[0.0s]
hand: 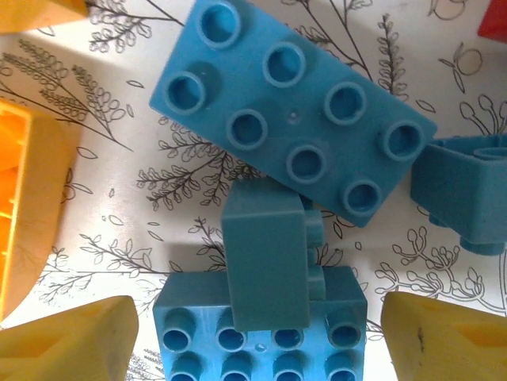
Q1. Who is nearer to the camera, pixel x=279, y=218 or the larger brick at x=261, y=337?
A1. pixel x=279, y=218

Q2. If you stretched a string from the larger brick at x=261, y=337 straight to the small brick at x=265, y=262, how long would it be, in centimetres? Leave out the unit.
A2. 3.4

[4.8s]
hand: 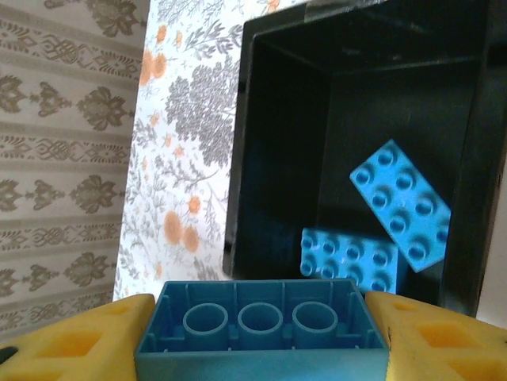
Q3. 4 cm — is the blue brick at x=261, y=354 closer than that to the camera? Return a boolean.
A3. false

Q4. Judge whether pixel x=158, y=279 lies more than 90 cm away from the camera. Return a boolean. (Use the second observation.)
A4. false

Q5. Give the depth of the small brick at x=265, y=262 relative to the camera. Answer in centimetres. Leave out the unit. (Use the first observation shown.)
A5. 7.2

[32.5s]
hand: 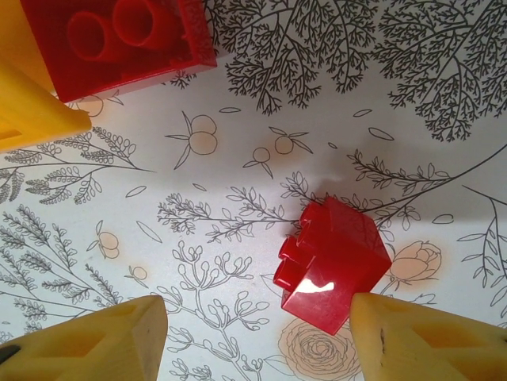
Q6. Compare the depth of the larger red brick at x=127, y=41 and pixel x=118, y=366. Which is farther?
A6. larger red brick at x=127, y=41

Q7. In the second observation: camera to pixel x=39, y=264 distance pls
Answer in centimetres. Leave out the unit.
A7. 49.3

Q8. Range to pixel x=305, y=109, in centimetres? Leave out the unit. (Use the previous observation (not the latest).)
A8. 19.5

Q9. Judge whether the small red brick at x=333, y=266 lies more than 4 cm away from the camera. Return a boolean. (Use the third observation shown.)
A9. true

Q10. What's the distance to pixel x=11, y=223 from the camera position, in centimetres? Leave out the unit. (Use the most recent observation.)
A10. 14.6

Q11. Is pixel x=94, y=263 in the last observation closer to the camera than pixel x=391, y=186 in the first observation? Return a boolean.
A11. false

